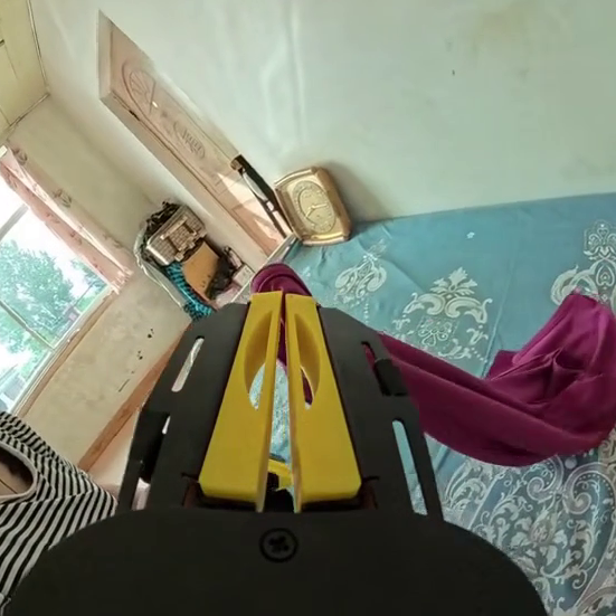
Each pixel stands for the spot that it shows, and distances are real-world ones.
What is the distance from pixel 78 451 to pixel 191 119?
437.4 cm

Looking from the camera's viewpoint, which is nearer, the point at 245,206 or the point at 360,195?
the point at 360,195

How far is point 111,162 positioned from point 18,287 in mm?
2093

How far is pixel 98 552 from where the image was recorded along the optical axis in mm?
37

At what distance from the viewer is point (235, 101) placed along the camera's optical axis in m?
1.363

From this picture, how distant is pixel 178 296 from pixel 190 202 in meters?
1.075

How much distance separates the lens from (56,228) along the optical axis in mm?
2958

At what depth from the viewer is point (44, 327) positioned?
10.599 feet

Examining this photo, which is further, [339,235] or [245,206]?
[245,206]

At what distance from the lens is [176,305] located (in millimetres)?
3949

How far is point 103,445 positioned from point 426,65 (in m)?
5.052

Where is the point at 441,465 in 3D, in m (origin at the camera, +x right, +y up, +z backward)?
(0.282, -0.325, -0.578)

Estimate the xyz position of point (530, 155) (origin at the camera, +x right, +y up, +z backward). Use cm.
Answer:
(70.2, 46.2, -77.2)

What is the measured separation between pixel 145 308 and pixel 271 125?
10.520ft

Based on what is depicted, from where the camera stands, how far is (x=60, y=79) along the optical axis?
2.158 m

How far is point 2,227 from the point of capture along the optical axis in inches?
110.38

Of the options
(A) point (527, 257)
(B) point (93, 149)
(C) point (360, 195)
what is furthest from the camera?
(B) point (93, 149)

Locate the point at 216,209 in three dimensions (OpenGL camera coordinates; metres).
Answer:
(-0.865, 0.942, -2.812)

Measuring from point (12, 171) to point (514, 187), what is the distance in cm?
485.2

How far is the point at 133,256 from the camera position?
3.502 metres

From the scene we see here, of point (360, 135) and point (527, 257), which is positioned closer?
point (527, 257)

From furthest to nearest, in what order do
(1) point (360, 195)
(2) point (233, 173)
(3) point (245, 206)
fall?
(3) point (245, 206) > (2) point (233, 173) > (1) point (360, 195)

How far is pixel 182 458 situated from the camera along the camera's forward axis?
61mm
